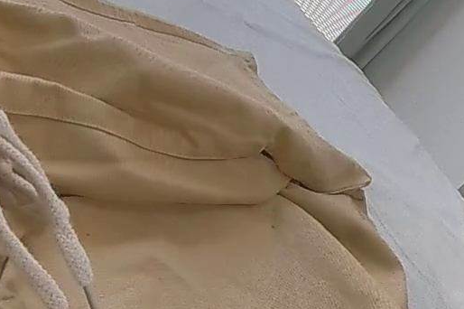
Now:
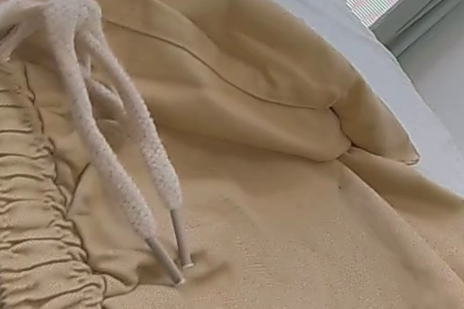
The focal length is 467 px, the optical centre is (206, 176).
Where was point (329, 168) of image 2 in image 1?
[265, 209]
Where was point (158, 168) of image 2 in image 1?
[70, 251]
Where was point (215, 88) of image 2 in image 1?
[133, 159]
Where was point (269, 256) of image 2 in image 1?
[196, 307]
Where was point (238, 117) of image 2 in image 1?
[159, 181]
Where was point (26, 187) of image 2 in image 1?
out of view
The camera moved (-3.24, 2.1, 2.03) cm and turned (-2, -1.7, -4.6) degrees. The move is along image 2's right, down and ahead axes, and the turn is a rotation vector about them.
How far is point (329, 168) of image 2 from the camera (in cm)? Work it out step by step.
Same point in image 1: (265, 209)
Lens distortion: small
Corrected for the turn = (265, 209) rotated by (2, 1.7, 4.6) degrees = (277, 198)
Disparity in x = 277 - 329 = -52 px
Pixels from centre = 277 - 206 = 71 px
Depth = (focal length * move right - pixels from centre * move ahead) / disparity = (467 * (-3.24) - 71 * 2.03) / (-52) = (-1513.08 - 144.13) / (-52) = -1657.21 / (-52) = 31.9 cm
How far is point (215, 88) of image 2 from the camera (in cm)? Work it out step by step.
Same point in image 1: (133, 159)
Lens distortion: small
Corrected for the turn = (133, 159) rotated by (2, 1.7, 4.6) degrees = (149, 138)
Disparity in x = 149 - 215 = -66 px
Pixels from centre = 149 - 206 = -57 px
Depth = (focal length * move right - pixels from centre * move ahead) / disparity = (467 * (-3.24) - (-57) * 2.03) / (-66) = (-1513.08 - (-115.71)) / (-66) = -1397.37 / (-66) = 21.2 cm
